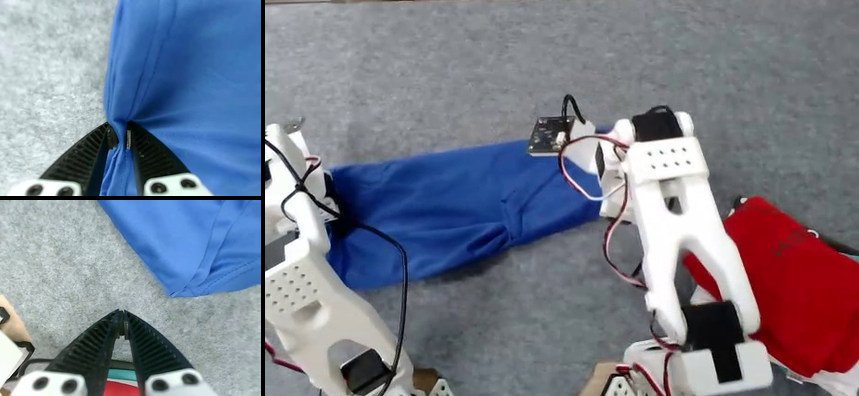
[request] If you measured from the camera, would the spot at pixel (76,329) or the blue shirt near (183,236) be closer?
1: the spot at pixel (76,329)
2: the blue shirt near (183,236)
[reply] 2
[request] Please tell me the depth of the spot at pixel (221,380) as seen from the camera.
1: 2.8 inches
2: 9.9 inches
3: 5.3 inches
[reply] 2
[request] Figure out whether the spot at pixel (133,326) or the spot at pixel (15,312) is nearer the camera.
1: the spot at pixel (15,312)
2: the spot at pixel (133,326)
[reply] 2
